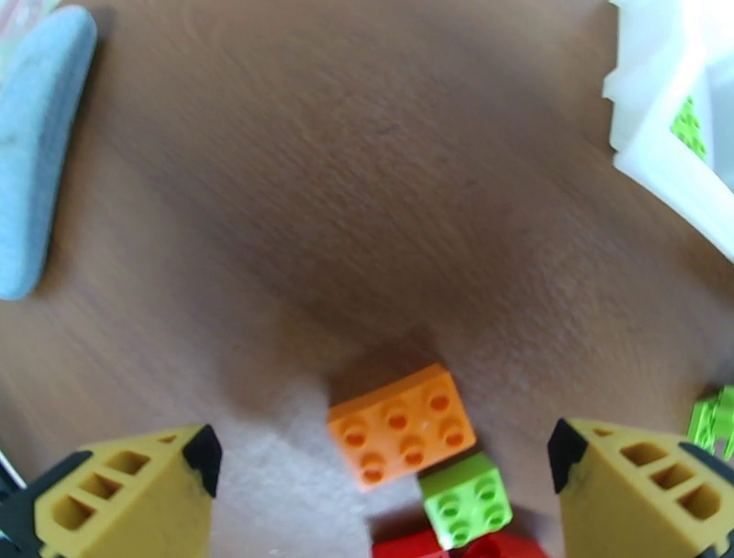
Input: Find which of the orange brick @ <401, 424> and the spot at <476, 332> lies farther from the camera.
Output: spot at <476, 332>
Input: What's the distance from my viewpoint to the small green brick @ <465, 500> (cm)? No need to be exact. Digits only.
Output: 13
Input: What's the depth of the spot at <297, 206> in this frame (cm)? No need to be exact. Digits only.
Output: 15
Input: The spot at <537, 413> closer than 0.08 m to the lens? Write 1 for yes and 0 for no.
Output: 0
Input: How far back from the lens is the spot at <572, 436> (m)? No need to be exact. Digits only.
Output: 0.08
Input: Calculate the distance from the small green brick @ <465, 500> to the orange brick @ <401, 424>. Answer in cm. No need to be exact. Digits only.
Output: 4
